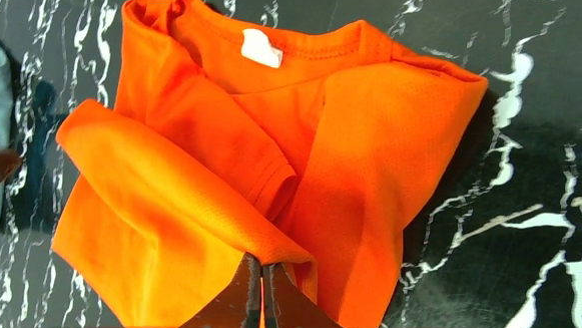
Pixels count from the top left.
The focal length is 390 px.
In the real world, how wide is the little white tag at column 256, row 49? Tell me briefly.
Approximately 1.4 cm.

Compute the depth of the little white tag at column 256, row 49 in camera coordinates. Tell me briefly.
Around 21.7 cm.

